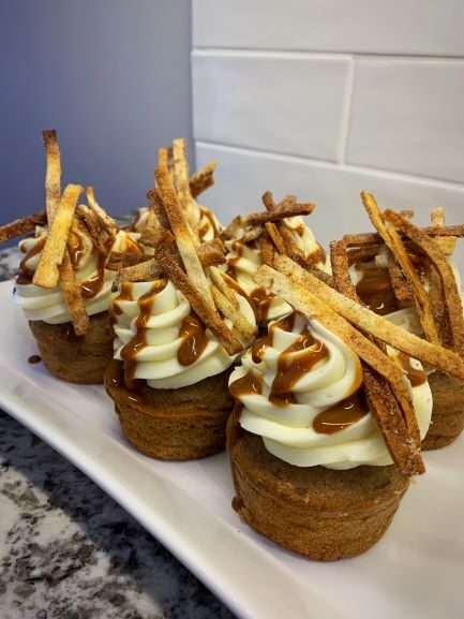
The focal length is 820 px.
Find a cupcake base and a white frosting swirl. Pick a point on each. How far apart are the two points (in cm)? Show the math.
Cupcake base: at (313, 500), depth ~ 28.6 cm
White frosting swirl: at (315, 400), depth ~ 28.2 cm
Difference across the image ~ 3.5 cm
Depth difference = 28.6 - 28.2 = 0.4 cm
Total distance = sqrt(difference across the image**2 + depth difference**2) = sqrt(3.5**2 + 0.4**2) = 3.5 cm
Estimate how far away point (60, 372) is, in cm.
39.3
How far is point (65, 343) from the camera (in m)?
0.383
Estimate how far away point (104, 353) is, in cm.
38.7
